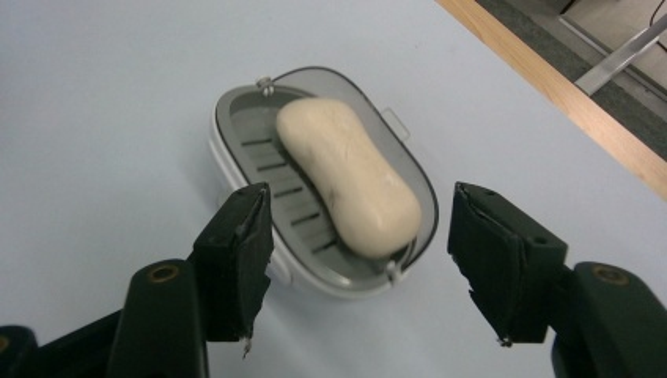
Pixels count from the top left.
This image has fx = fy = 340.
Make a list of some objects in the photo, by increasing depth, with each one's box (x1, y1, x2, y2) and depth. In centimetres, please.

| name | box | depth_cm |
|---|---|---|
| gray soap dish | [211, 68, 437, 298] | 14.7 |
| white soap bar | [277, 98, 422, 258] | 15.5 |

